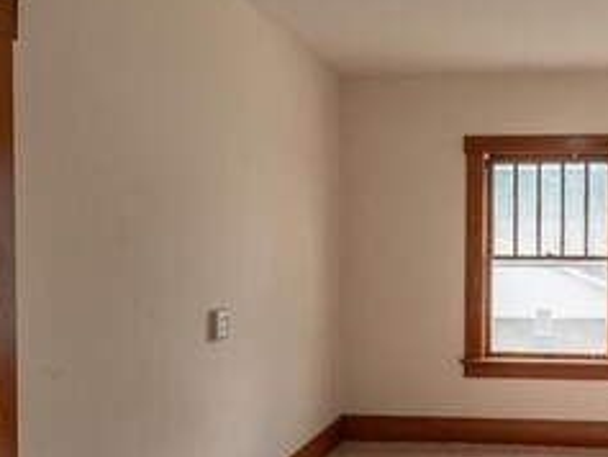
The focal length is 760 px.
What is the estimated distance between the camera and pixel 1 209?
2277 millimetres

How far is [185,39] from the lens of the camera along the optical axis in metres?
3.28

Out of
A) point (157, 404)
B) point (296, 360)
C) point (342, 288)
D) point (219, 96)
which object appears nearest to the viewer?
point (157, 404)

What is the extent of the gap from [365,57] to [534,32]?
3.82 ft

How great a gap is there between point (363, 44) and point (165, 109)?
1694 millimetres

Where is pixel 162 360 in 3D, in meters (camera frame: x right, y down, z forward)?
(-0.49, 0.50, 3.04)

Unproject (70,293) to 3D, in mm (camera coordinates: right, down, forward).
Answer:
(-664, 204, 2546)

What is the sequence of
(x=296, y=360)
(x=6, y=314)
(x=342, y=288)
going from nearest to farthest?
(x=6, y=314) → (x=296, y=360) → (x=342, y=288)

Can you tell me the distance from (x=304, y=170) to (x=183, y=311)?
1.67 m

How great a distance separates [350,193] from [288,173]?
999 mm

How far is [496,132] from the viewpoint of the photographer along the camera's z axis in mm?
4969

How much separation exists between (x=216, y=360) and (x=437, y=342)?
2029 millimetres

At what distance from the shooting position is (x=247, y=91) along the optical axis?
152 inches

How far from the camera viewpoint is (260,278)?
3.98 metres

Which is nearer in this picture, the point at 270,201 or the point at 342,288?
the point at 270,201

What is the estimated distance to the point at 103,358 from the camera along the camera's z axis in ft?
8.84

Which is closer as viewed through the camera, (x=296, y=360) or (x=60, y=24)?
(x=60, y=24)

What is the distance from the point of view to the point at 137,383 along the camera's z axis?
288 cm

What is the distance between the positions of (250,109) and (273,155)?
360mm

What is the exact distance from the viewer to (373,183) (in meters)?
5.26

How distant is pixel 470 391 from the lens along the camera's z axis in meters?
4.98

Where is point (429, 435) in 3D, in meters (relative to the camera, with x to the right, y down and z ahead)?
(0.84, 1.39, 5.02)

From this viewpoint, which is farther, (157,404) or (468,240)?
(468,240)
